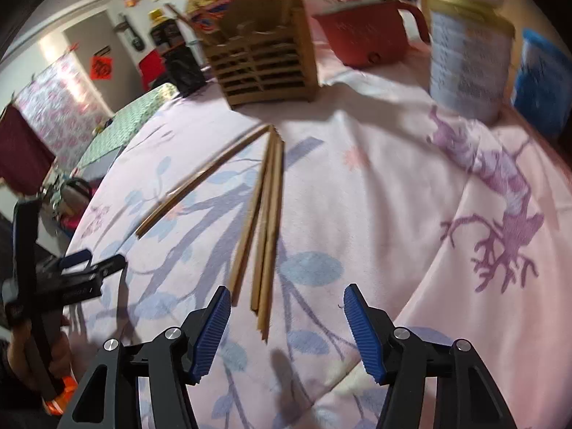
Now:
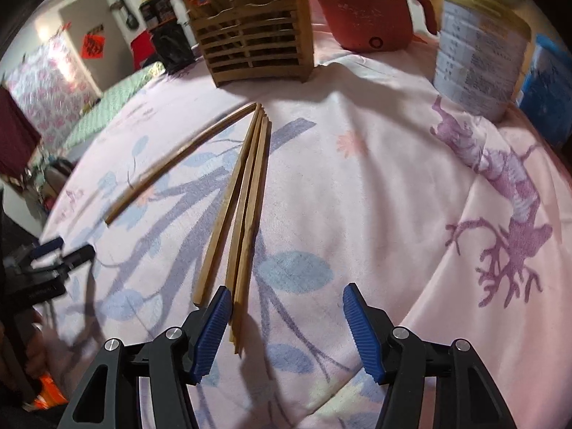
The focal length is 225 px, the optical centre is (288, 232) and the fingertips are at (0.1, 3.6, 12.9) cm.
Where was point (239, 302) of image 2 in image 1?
[265, 296]
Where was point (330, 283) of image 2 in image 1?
[340, 277]
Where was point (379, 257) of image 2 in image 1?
[382, 255]
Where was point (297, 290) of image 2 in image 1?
[313, 284]
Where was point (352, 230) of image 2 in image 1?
[359, 232]
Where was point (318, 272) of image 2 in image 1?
[330, 268]
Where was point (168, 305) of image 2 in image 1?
[201, 303]
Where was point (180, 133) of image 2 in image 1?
[201, 153]
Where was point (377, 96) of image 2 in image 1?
[378, 111]
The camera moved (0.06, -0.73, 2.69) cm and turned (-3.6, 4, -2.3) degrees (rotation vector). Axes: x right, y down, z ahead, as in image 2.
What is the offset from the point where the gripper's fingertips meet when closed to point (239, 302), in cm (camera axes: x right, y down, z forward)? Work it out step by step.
Same point in image 1: (265, 296)
Lens distortion: small
Without the rotation = (265, 296) rotated by (3.6, -4, 2.3) degrees = (247, 280)
Disparity in y = 280 - 302 = -22 px
Pixels from centre = 280 - 232 = 48 px
Depth = (focal length * move down - pixels from centre * move ahead) / disparity = (225 * (-0.73) - 48 * 2.69) / (-22) = (-164.25 - 129.12) / (-22) = -293.37 / (-22) = 13.3 cm
Right of the camera ~ -3.0 cm
Down from the camera ~ 4.4 cm
From the fingertips = (right, down, depth) - fingertips = (-3.0, 4.4, 13.3) - (0.1, 3.6, 12.9) = (-3.1, 0.8, 0.4) cm
Between the fingers? maybe
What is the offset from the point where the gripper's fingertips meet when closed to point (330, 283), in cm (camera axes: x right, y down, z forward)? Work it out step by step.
Same point in image 1: (340, 277)
Lens distortion: small
Without the rotation = (340, 277) rotated by (3.6, -4, 2.3) degrees = (322, 264)
Disparity in y = 264 - 283 = -19 px
Pixels from centre = 264 - 232 = 32 px
Depth = (focal length * move down - pixels from centre * move ahead) / disparity = (225 * (-0.73) - 32 * 2.69) / (-19) = (-164.25 - 86.08) / (-19) = -250.33 / (-19) = 13.2 cm
Right of the camera = (x - centre x) * depth / focal length = (330 - 288) * 13.2 / 225 = 2.5 cm
Down from the camera = (y - centre y) * depth / focal length = (283 - 232) * 13.2 / 225 = 3.0 cm
From the fingertips = (right, down, depth) - fingertips = (2.5, 3.0, 13.2) - (0.1, 3.6, 12.9) = (2.4, -0.6, 0.3) cm
Between the fingers? maybe
